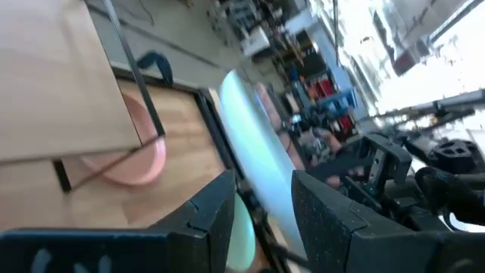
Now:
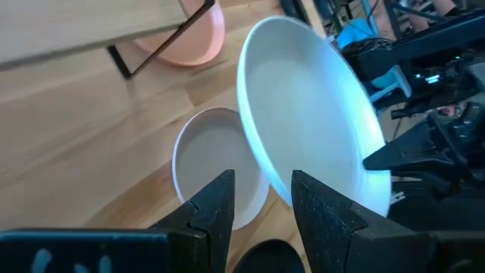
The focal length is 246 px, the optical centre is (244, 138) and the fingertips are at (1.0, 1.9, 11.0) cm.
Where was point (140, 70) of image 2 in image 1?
[82, 185]
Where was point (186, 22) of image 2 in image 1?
[140, 147]
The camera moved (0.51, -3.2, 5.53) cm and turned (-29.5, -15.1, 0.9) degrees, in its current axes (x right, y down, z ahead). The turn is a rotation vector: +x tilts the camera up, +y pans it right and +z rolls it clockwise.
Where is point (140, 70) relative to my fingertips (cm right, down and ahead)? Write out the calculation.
In image 1: (82, 185)
Lens distortion: small
Without the rotation = (82, 185) rotated by (29.5, 15.1, -0.9) degrees = (160, 58)
Shift in x = 160 - 140 = 20 px
Pixels from centre = 160 - 244 = -84 px
Depth = (focal length × move right - pixels from centre × move ahead) / shift = (246 × 0.51 - (-84) × 5.53) / 20 = (125.46 - (-464.52)) / 20 = 589.98 / 20 = 29.5 cm
Right of the camera = (x - centre x) × depth / focal length = (140 - 244) × 29.5 / 246 = -12.5 cm
Down from the camera = (y - centre y) × depth / focal length = (70 - 138) × 29.5 / 246 = -8.2 cm
Offset = (right, down, depth) - fingertips = (-12.5, -8.2, 29.5) - (1.0, 1.9, 11.0) = (-13.5, -10.1, 18.5) cm
Is that point where the fingertips would close? no
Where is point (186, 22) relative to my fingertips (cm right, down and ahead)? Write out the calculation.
In image 1: (140, 147)
Lens distortion: small
Without the rotation = (140, 147) rotated by (29.5, 15.1, -0.9) degrees = (203, 16)
Shift in x = 203 - 186 = 17 px
Pixels from centre = 203 - 244 = -41 px
Depth = (focal length × move right - pixels from centre × move ahead) / shift = (246 × 0.51 - (-41) × 5.53) / 17 = (125.46 - (-226.73)) / 17 = 352.19 / 17 = 20.7 cm
Right of the camera = (x - centre x) × depth / focal length = (186 - 244) × 20.7 / 246 = -4.9 cm
Down from the camera = (y - centre y) × depth / focal length = (22 - 138) × 20.7 / 246 = -9.8 cm
Offset = (right, down, depth) - fingertips = (-4.9, -9.8, 20.7) - (1.0, 1.9, 11.0) = (-5.9, -11.7, 9.7) cm
Is that point where the fingertips would close? no
